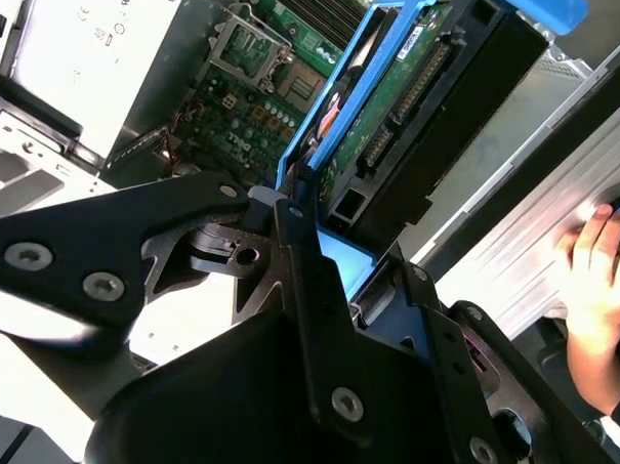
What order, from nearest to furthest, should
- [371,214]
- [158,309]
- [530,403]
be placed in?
1. [530,403]
2. [371,214]
3. [158,309]

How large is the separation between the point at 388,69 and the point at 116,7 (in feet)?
0.676

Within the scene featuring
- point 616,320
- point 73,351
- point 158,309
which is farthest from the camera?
point 158,309

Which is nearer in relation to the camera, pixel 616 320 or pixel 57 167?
pixel 57 167

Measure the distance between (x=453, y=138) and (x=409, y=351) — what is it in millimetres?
63

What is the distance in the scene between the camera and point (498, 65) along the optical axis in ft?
0.353

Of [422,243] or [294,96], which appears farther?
[294,96]

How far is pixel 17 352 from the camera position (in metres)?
0.063

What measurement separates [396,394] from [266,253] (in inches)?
2.04

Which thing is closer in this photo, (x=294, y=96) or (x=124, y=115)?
(x=124, y=115)

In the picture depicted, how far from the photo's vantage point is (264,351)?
0.250 ft

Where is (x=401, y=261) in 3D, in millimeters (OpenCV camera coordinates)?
(31, 10, 137)

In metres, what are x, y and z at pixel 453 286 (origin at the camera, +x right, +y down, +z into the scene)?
(0.185, 0.070, 0.522)

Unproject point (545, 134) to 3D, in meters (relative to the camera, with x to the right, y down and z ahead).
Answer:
(0.154, -0.064, 0.263)

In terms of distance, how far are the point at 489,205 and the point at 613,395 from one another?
0.577 metres

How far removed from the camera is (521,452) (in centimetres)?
9.3

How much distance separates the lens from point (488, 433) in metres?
0.075

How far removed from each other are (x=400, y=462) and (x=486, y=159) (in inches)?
12.94

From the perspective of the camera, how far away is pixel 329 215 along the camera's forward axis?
13.2cm

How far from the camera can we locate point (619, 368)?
22.93 inches

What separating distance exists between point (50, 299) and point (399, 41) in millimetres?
124

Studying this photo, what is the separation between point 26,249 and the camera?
0.222 feet

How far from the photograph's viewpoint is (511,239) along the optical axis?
0.487 metres
